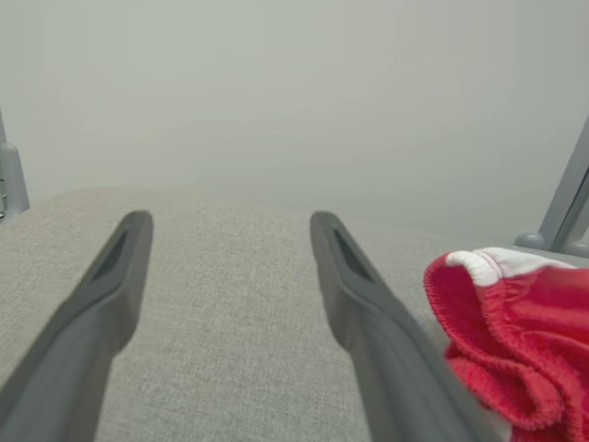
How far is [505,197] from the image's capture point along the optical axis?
2.280 feet

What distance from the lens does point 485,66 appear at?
603mm

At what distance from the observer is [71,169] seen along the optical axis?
801mm

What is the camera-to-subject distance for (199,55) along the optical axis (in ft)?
2.130

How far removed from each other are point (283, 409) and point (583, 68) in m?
0.613

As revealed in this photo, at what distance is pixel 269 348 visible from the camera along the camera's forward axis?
0.858ft

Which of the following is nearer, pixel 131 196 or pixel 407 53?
pixel 131 196

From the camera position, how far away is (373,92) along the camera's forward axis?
25.25 inches

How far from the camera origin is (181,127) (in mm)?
718

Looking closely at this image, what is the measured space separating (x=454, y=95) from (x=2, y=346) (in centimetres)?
62.0

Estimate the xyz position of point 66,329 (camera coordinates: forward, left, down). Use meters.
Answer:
(0.068, 0.039, 0.019)

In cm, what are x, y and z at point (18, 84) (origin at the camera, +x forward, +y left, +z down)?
(72.3, 52.4, -25.8)

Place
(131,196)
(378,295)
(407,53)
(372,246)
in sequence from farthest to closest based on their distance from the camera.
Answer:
(407,53)
(131,196)
(372,246)
(378,295)

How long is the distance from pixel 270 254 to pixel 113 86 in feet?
1.735

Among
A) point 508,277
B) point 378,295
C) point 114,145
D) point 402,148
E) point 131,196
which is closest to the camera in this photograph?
point 378,295

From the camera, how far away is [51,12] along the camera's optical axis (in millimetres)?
645

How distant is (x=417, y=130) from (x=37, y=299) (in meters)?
0.565

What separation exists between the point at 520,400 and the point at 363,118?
1.685 ft

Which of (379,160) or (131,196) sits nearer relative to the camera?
(131,196)

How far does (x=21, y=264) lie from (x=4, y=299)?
0.150ft

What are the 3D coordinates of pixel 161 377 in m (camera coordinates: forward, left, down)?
(0.233, 0.075, 0.088)

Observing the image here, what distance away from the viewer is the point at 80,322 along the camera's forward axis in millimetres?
69

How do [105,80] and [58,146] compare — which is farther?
[58,146]
